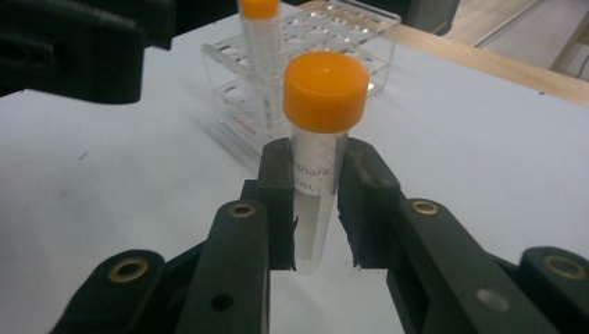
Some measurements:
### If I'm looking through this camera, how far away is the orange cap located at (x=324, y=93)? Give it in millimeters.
About 59 mm.

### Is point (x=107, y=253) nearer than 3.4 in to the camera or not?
Nope.

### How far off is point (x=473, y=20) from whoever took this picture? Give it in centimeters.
Roughly 206.4 cm from the viewpoint.

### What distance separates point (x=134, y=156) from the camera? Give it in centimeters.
Approximately 25.6 cm.

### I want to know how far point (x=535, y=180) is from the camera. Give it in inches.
I'd estimate 9.1 in.

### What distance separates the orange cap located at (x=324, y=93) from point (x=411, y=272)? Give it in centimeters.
I get 4.6 cm.

